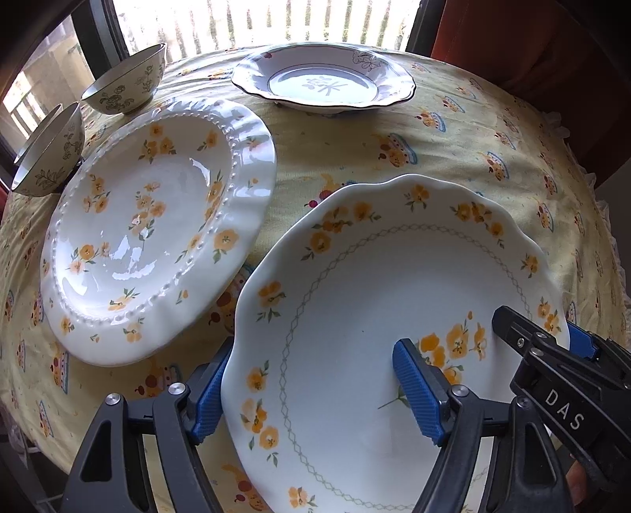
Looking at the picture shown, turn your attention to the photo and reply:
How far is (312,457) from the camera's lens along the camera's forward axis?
0.093 meters

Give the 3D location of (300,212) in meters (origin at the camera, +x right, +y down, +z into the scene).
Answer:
(-0.011, -0.040, 0.150)

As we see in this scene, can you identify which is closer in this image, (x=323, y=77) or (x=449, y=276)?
(x=449, y=276)

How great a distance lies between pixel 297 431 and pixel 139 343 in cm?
8.4

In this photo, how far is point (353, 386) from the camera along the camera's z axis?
0.368 ft

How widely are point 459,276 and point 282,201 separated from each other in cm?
12.2

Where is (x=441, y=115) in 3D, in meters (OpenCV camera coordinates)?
(0.139, -0.180, 0.203)

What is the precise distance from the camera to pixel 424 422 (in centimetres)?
7.3

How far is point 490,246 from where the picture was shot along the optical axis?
0.129m

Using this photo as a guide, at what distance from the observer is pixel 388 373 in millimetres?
117

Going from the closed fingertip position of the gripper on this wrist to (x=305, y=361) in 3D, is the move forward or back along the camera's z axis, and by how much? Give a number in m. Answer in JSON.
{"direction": "back", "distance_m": 0.022}

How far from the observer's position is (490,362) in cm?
12.0

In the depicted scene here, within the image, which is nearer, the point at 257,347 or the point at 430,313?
the point at 257,347

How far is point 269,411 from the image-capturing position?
9.3 centimetres

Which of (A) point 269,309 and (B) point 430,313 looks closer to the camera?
(A) point 269,309

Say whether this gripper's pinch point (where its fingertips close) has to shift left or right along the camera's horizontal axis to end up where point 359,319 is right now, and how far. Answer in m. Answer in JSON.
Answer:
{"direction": "right", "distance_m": 0.022}

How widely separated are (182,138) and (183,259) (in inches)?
4.33

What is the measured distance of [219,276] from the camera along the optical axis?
100 mm

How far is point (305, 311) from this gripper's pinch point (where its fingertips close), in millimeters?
26

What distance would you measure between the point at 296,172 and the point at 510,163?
0.781 ft

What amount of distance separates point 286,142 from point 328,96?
0.076m

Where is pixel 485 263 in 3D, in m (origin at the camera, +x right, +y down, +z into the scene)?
(0.109, -0.008, 0.131)

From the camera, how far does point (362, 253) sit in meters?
0.125

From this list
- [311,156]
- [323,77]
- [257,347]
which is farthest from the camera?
[323,77]

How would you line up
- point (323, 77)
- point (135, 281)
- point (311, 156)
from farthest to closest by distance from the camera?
point (323, 77) > point (311, 156) > point (135, 281)

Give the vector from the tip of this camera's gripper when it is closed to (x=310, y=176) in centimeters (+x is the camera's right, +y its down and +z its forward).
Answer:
(-0.5, -10.3, 2.7)

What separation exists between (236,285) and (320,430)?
0.089 meters
